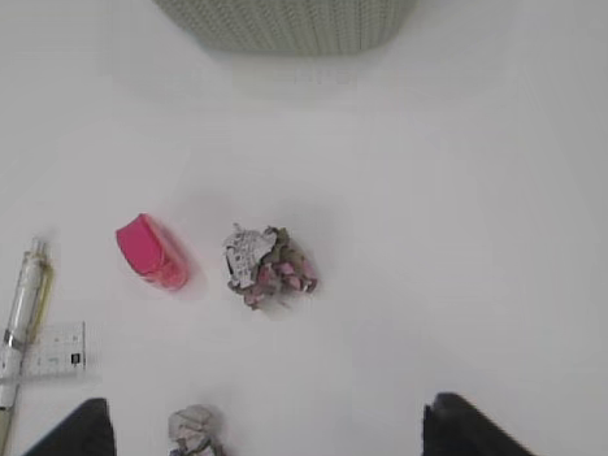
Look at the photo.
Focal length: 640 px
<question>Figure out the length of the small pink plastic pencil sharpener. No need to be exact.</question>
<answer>Roughly 4 cm.</answer>
